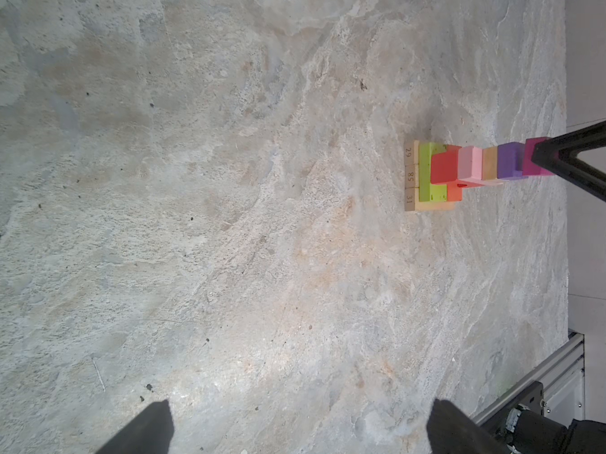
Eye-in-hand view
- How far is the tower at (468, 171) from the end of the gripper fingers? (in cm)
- 28.8cm
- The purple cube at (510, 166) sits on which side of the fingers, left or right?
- Right
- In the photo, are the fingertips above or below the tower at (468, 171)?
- Below
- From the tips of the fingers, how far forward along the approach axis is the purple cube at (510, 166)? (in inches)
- 8.5in
